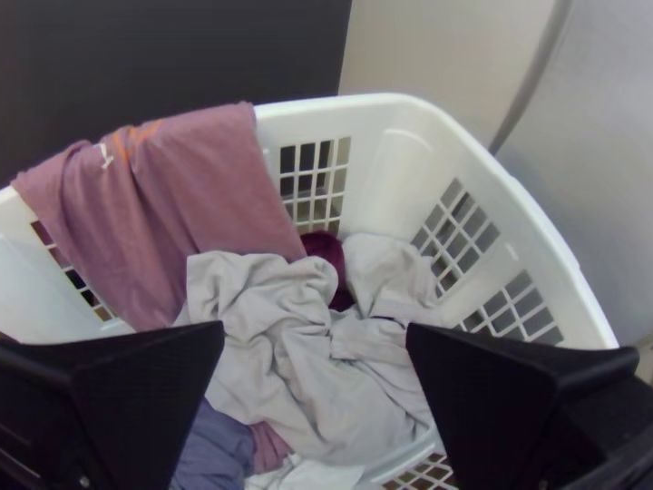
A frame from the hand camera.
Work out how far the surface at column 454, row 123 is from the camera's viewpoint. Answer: 29.4 cm
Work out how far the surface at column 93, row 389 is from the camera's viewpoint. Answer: 4.1 cm
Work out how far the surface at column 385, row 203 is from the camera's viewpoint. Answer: 38.1 cm
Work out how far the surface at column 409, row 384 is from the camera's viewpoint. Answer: 30.4 cm
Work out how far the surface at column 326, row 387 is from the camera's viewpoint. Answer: 28.0 cm
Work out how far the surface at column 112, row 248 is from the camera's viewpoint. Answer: 25.3 cm
